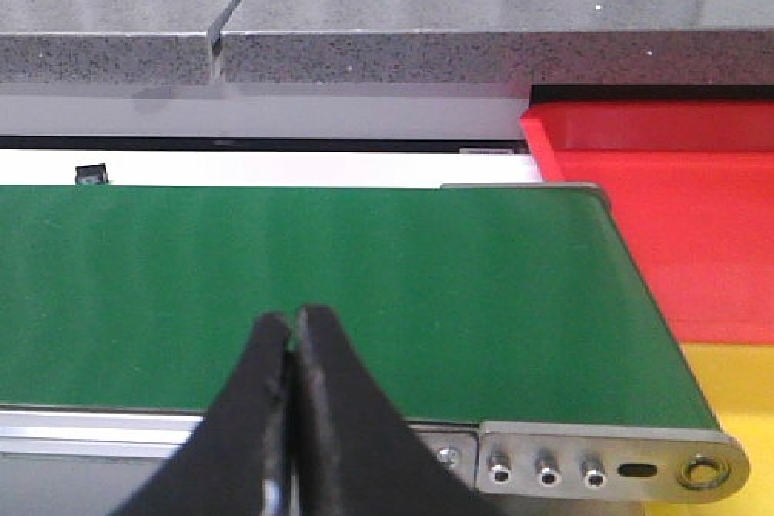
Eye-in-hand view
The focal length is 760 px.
**Question:** How far is the yellow tray at (x=742, y=379) beyond where the jaws currently end, along the gripper axis?
Options: 17.7cm | 9.8cm | 5.4cm
**Answer:** 17.7cm

**Question:** Determine if the yellow tray at (x=742, y=379) is positioned left of the end effector.
Options: No | Yes
**Answer:** No

**Question:** In the image seen by the wrist camera, must the arm shift upward or downward to aim at the yellow tray at (x=742, y=379)?
Options: up | down
**Answer:** down

